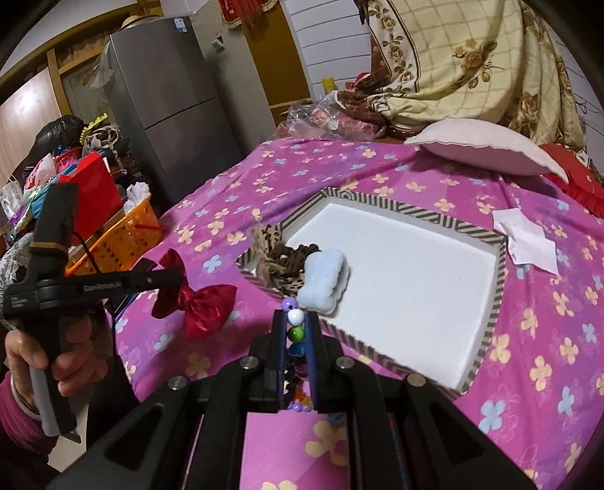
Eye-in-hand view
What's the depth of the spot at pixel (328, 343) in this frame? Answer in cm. Approximately 9.3 centimetres.
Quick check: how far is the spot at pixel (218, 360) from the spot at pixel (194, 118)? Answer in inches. Around 53.4 inches, point to point.
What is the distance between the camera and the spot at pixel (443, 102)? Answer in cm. The spot at pixel (443, 102) sits about 58.1 centimetres away.
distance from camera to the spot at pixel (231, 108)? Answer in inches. Close to 59.1 inches.
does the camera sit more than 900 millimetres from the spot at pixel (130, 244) no
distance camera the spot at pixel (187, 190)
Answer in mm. Maybe 1244 millimetres.
